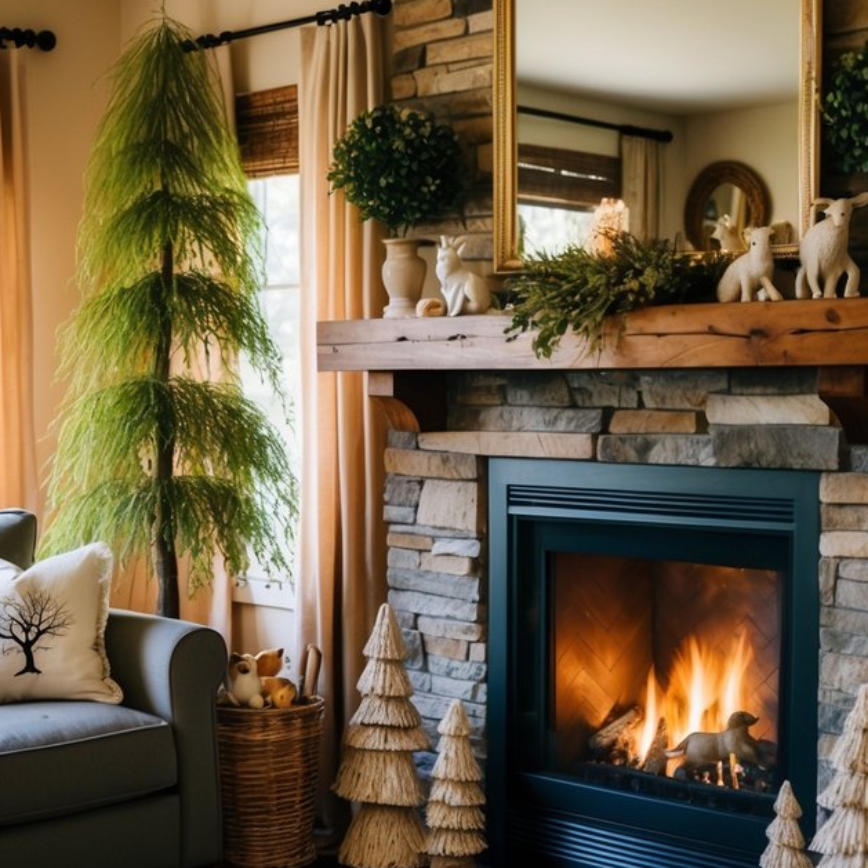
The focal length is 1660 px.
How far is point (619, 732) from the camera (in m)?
4.262
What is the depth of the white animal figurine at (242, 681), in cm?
430.1
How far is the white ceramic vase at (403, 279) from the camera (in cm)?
438.7
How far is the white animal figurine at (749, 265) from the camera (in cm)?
357.0
